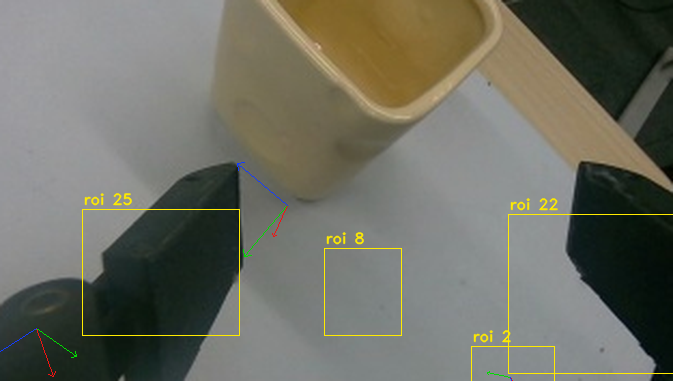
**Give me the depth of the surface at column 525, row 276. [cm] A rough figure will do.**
Somewhere near 27 centimetres.

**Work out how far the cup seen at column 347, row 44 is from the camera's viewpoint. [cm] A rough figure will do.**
23 centimetres, roughly.

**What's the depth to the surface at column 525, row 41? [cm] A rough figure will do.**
Maybe 36 centimetres.

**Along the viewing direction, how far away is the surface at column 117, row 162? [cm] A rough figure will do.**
The surface at column 117, row 162 sits about 22 centimetres away.

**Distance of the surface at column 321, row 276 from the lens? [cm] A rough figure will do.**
About 24 centimetres.

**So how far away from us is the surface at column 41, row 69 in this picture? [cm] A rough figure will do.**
22 centimetres.

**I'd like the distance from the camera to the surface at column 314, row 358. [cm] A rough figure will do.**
About 22 centimetres from the camera.

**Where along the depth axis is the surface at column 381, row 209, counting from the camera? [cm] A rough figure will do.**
Close to 26 centimetres.

